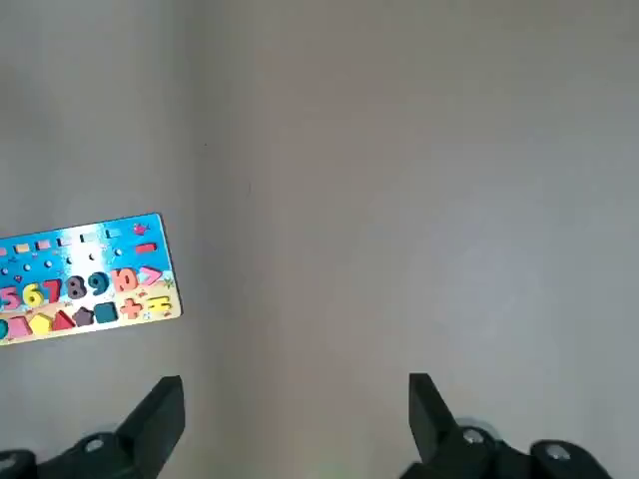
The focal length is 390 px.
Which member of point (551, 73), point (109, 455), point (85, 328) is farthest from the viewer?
point (85, 328)

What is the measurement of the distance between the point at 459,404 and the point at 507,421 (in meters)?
0.093

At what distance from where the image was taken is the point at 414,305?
2.147ft

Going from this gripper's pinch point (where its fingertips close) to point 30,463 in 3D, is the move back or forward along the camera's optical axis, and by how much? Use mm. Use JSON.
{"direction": "back", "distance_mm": 63}

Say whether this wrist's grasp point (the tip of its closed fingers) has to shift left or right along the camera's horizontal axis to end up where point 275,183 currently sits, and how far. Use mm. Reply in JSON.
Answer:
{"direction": "left", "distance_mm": 65}

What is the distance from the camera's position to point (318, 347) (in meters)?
0.663

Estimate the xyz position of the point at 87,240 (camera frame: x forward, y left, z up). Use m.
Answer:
(0.630, 0.383, 0.000)

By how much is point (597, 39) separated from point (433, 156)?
30.6 cm

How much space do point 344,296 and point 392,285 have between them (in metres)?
0.082

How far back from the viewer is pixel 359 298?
0.652m

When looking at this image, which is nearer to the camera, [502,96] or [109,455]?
[109,455]

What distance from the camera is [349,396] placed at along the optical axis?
67.5 centimetres

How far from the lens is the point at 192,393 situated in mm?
672

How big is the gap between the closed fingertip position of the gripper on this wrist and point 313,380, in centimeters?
54.8

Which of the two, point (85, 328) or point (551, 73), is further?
point (85, 328)

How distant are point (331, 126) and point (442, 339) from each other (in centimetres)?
40.4

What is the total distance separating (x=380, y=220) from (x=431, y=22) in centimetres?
31.6

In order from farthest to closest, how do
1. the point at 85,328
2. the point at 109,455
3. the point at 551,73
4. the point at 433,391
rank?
the point at 85,328 > the point at 551,73 > the point at 433,391 > the point at 109,455

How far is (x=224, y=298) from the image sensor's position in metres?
0.650

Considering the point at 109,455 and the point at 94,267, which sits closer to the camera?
the point at 109,455

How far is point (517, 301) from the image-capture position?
653mm

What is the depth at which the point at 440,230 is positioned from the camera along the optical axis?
2.092ft

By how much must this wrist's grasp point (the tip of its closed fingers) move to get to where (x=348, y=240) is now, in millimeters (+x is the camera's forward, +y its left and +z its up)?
(484, -55, 55)

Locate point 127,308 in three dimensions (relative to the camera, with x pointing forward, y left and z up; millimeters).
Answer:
(646, 325, -114)

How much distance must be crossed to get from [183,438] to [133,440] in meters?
0.676

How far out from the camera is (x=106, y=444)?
96 mm

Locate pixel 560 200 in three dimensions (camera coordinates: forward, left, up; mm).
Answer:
(631, -394, 68)
